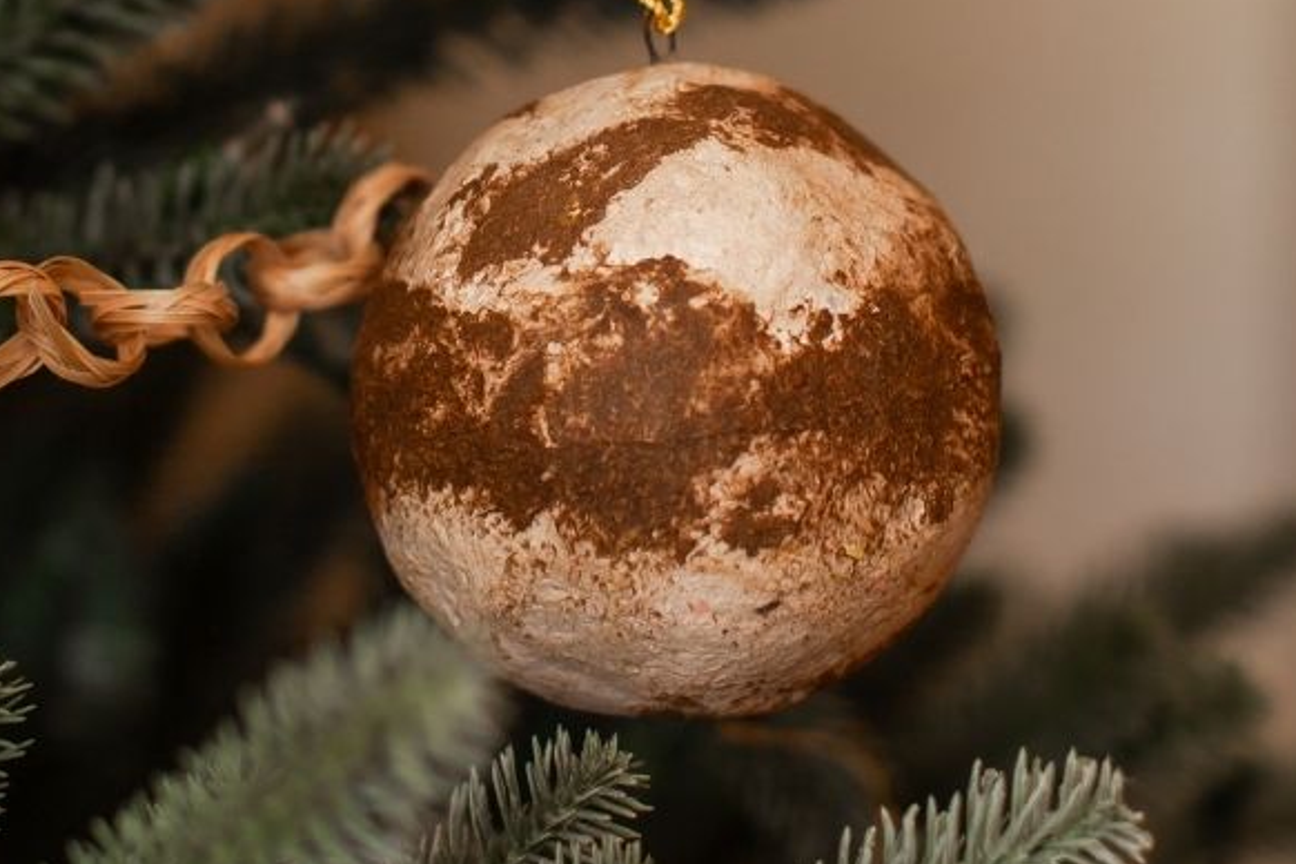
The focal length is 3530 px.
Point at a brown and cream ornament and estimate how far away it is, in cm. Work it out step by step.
Position in the image: (675, 395)
Edge pixels: (553, 698), (798, 99)
Span in the image = √((798 - 553)² + (698 - 99)²) = 647 px
True span ≈ 7.9 cm
Depth = focal length · true span / span in the image = 3530 · 7.9 / 647 = 43.1 cm
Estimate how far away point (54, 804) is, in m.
0.57
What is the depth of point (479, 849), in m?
0.44
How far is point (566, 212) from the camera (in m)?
0.44
